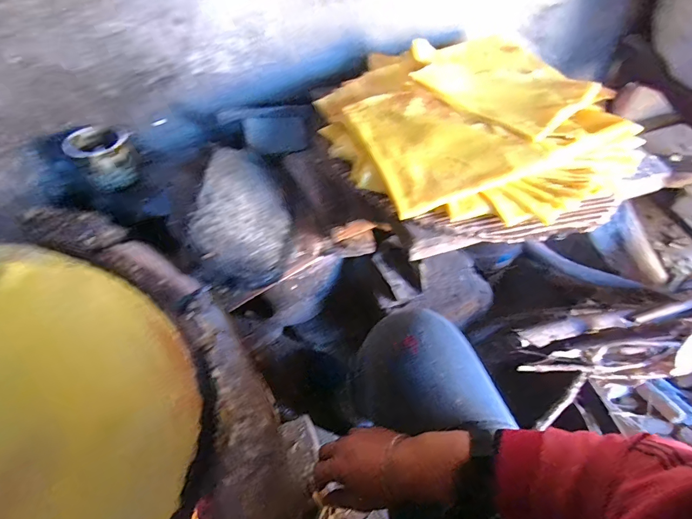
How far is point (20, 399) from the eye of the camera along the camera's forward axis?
1.586 feet

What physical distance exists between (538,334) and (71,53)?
2.918ft

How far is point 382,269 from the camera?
0.765 meters

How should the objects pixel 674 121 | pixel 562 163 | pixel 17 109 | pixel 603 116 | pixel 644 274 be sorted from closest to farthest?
pixel 562 163
pixel 603 116
pixel 17 109
pixel 644 274
pixel 674 121

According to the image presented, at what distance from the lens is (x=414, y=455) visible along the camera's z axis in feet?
1.311

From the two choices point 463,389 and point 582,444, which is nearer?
point 582,444

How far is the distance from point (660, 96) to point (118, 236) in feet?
4.353

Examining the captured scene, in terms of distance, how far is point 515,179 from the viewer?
0.573 metres

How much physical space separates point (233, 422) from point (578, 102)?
75.7cm

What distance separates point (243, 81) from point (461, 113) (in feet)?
1.462

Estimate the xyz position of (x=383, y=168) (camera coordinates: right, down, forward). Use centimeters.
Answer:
(5.8, -13.0, 59.1)

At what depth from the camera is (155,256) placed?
2.198 ft

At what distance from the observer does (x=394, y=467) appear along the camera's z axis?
399 millimetres

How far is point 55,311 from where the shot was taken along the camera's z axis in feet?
1.753

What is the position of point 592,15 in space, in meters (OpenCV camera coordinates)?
(0.629, -0.615, 1.013)

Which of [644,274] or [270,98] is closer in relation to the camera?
[270,98]

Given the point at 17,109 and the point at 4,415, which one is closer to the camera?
the point at 4,415

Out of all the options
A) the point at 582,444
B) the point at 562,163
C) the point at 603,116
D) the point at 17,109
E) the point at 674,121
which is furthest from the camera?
the point at 674,121

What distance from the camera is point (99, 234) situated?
669mm

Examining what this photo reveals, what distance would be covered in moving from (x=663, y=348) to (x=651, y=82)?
759mm

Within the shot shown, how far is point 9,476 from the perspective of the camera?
0.455 metres

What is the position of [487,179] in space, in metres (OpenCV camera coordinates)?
(0.202, -0.111, 0.563)

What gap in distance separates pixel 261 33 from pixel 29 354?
0.649m
